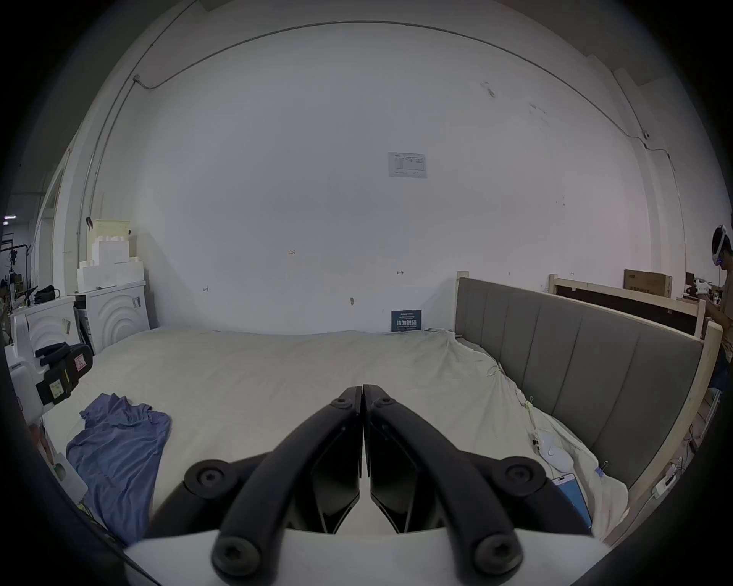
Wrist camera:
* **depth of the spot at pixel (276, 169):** 108.9 centimeters.
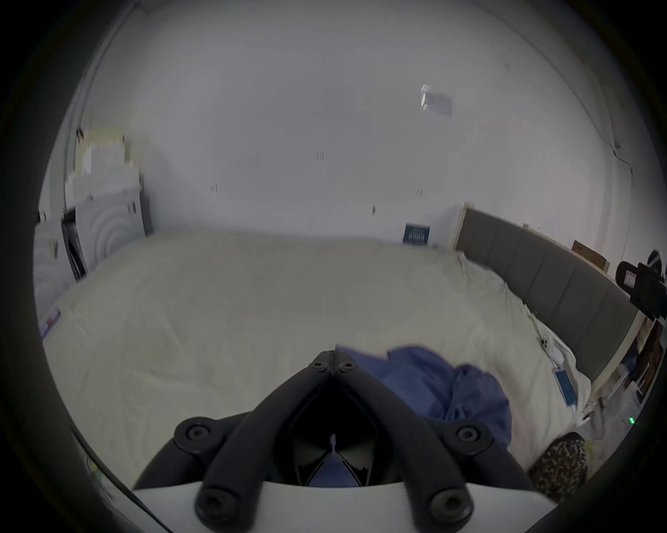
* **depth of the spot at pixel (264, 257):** 75.0 centimeters.
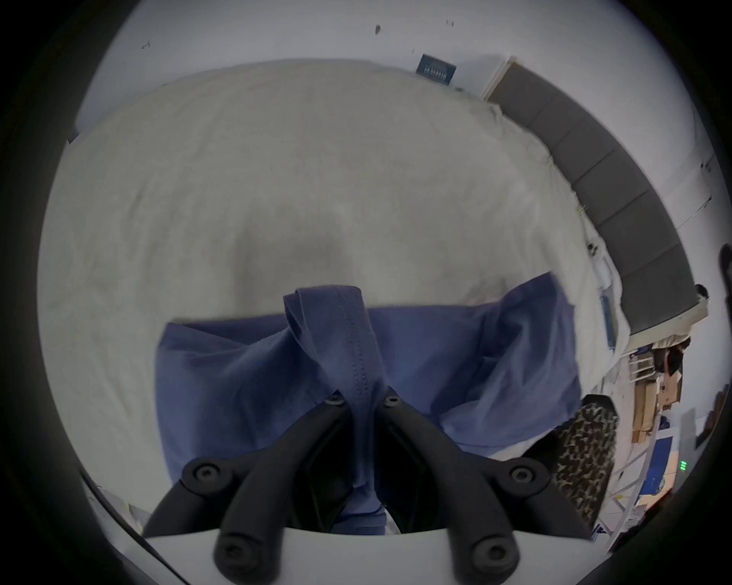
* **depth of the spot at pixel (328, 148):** 23.0 centimeters.
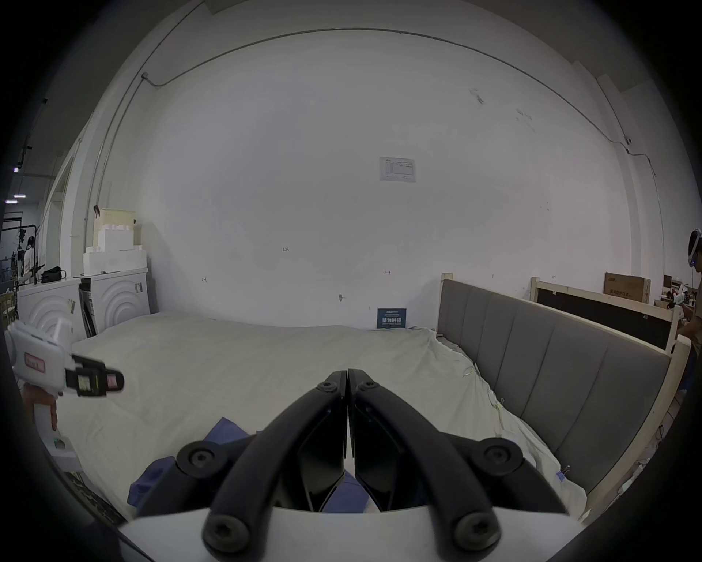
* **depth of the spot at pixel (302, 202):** 117.1 centimeters.
